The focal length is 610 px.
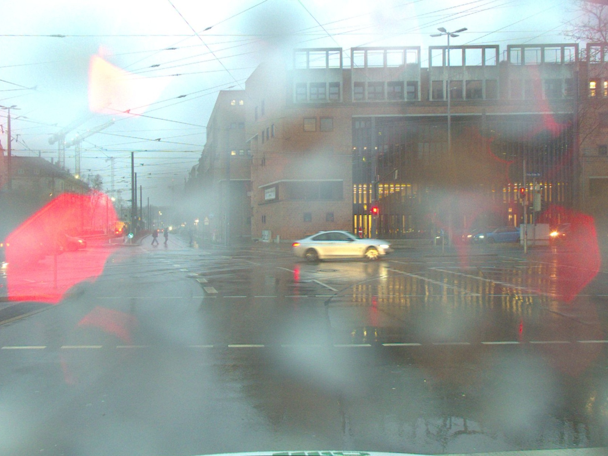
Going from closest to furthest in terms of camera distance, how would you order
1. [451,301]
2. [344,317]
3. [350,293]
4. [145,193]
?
[344,317]
[350,293]
[451,301]
[145,193]

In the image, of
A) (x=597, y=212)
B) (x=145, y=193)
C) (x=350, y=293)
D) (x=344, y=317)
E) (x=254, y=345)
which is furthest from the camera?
(x=597, y=212)

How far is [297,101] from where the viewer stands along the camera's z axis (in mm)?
66835

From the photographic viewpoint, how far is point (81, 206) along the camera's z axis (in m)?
11.0

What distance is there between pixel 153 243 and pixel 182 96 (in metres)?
46.8

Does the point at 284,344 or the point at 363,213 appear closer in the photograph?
the point at 284,344

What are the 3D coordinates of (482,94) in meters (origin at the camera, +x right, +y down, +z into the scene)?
(19.30, -13.73, 66.65)

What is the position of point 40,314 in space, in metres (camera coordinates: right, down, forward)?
(-4.71, 1.47, 10.84)

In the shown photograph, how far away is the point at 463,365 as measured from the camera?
136ft

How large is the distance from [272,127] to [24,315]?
62152 mm

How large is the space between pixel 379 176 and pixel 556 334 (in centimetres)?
4987

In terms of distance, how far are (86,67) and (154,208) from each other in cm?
4732

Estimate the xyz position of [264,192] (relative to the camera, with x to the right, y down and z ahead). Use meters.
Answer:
(-4.96, -4.24, 76.78)

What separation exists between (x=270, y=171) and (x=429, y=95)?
65.2 ft

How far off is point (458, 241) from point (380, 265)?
1623cm

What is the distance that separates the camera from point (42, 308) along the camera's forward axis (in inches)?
452

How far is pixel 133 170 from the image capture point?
56370 mm

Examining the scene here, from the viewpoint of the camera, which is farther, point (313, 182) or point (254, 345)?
point (313, 182)

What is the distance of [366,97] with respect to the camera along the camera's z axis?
66.7 meters

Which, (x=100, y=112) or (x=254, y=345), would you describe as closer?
(x=254, y=345)

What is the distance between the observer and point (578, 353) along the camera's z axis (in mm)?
7625

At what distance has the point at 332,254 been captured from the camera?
92.5 ft

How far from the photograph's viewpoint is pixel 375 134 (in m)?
58.5
